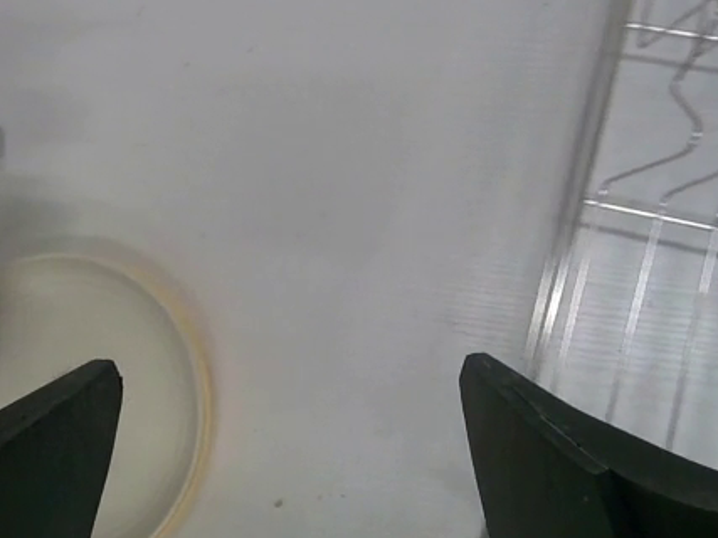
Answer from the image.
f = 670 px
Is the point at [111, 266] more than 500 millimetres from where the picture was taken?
No
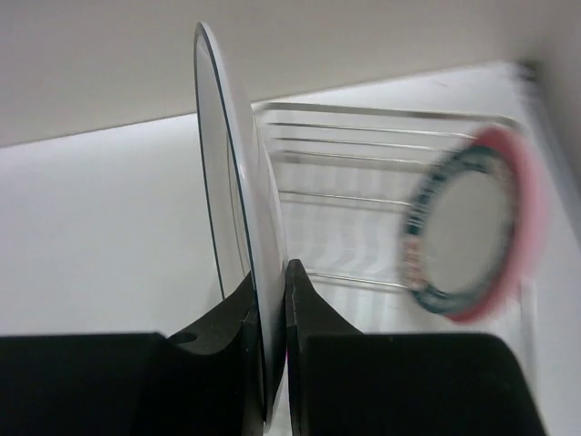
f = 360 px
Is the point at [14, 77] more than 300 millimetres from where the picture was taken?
Yes
